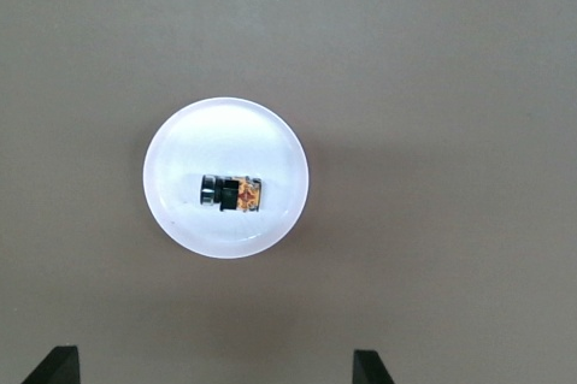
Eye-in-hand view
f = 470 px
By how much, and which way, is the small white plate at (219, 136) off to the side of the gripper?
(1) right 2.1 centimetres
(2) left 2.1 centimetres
2
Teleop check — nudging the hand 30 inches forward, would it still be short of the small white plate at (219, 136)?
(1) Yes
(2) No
2
